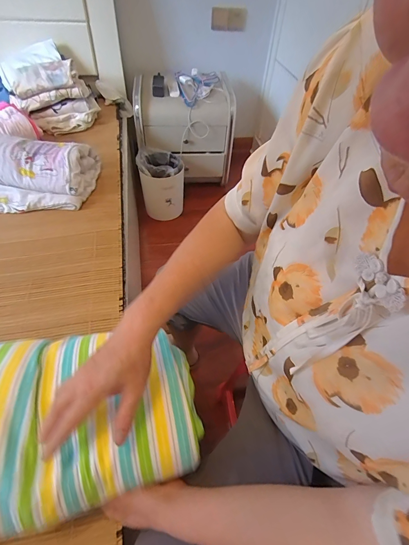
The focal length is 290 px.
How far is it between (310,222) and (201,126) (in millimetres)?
1339

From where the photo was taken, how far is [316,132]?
259 mm

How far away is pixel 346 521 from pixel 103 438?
26.4 centimetres

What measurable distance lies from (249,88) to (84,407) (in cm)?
192.2

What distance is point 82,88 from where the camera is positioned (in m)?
1.20

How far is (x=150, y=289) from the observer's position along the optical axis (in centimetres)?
35.3

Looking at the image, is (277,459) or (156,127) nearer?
(277,459)

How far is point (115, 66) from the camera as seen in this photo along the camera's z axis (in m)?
1.47

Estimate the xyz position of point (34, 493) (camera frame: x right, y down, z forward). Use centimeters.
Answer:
(-19.1, 24.9, 32.5)

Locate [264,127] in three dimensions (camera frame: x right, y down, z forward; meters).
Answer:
(0.384, -0.938, 1.863)

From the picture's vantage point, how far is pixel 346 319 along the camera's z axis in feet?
0.75

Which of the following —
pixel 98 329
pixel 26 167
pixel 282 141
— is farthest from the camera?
pixel 26 167

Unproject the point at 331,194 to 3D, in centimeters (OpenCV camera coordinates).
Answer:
(11.2, -6.9, 25.4)

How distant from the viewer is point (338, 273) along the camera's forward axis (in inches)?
10.23

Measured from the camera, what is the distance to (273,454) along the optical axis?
0.40 meters

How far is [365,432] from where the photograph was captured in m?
0.22

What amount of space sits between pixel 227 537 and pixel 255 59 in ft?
6.68

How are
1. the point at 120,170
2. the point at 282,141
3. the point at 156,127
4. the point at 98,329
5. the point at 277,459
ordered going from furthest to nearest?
the point at 156,127
the point at 120,170
the point at 98,329
the point at 277,459
the point at 282,141

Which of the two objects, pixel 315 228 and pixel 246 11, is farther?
pixel 246 11

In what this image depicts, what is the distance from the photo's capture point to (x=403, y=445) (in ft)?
0.64

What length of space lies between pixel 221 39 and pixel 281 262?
174.0 centimetres

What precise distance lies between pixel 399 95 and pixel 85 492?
44.0cm

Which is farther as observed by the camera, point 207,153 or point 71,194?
point 207,153
